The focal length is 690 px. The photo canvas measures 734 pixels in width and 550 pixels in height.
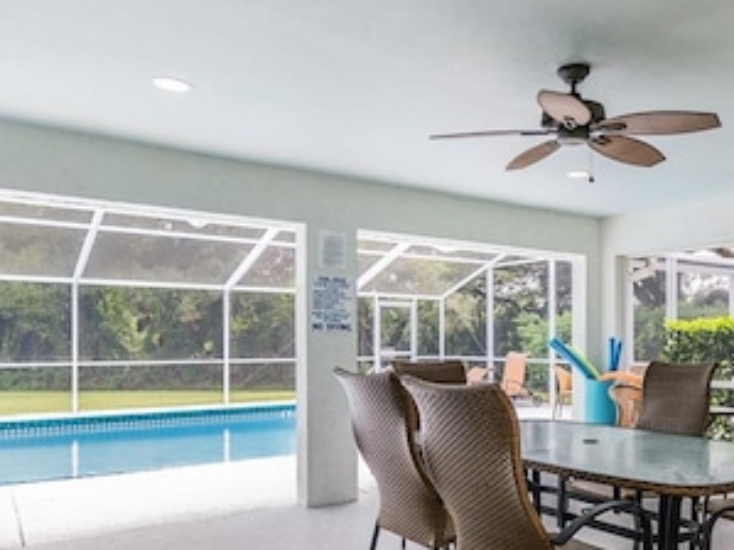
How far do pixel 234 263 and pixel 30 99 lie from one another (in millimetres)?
5270

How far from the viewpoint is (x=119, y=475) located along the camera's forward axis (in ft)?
21.3

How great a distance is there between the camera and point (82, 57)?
11.4ft

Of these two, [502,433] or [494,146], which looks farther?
[494,146]

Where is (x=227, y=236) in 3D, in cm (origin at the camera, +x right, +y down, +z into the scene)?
(-147, -38, 844)

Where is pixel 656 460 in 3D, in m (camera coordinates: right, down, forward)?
(1.07, 0.68, 2.32)

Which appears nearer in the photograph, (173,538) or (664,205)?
(173,538)

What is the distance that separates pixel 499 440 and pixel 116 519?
3.74 m

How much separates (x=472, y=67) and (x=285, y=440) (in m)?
6.63

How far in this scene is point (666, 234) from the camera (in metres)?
5.78

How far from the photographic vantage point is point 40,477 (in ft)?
23.1

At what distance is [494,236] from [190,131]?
8.42ft

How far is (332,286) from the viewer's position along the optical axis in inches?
204

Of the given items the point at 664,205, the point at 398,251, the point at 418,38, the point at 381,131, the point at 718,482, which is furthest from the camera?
the point at 398,251

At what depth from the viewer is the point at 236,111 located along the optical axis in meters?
4.04

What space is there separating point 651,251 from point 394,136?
3018 mm

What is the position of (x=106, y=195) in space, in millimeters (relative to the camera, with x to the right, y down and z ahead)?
(-1484, -443, 4695)

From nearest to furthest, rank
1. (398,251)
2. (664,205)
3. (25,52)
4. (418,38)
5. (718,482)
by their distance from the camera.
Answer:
1. (718,482)
2. (418,38)
3. (25,52)
4. (664,205)
5. (398,251)

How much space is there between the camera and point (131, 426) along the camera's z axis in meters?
10.5

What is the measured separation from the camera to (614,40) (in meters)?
2.74

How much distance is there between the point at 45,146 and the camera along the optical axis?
4.58 meters

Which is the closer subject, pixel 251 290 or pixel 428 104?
pixel 428 104

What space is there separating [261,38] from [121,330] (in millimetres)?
9074
